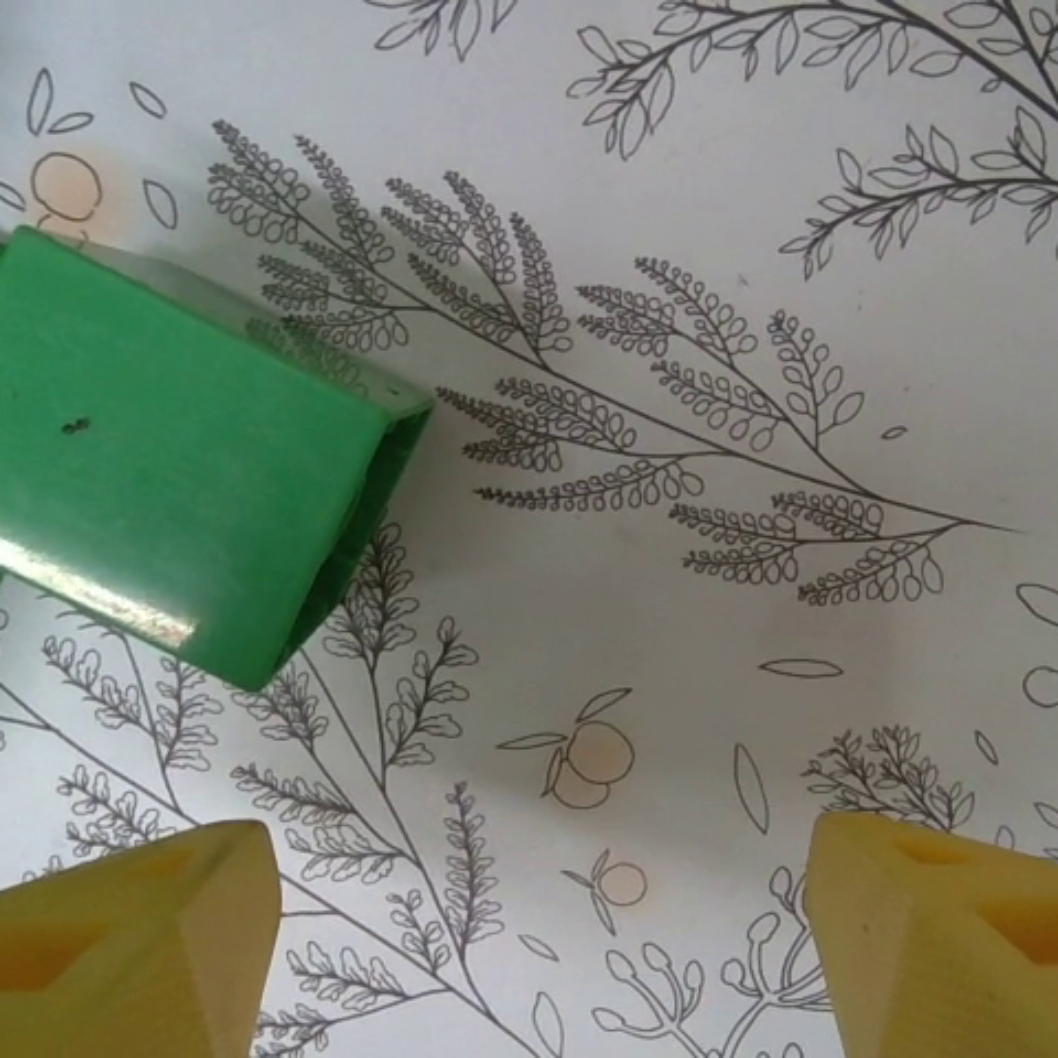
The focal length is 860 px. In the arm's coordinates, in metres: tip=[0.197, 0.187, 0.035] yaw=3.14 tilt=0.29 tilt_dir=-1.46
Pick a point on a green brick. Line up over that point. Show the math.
Green brick: pixel (153, 441)
Spot straight below the gripper: (547, 760)
Offset right in the picture ~ -0.038 m
Offset up in the picture ~ 0.046 m
Picture right, in the arm's axes = (cos(yaw), sin(yaw)) = (cos(3.14), sin(3.14)) = (-1.000, 0.002)
Picture up, in the arm's axes = (-sin(yaw), cos(yaw)) = (-0.002, -1.000)
Move = offset right * picture right + offset up * picture up = -0.038 * (-1.000, 0.002) + 0.046 * (-0.002, -1.000) = (0.038, -0.046) m
Goal = tip + move = (0.197, 0.187) + (0.038, -0.046) = (0.235, 0.141) m
Distance to move = sqrt(0.038**2 + (-0.046)**2) = 0.060 m
Lined up already (within 0.02 m)? 0.060 >= 0.02, so no
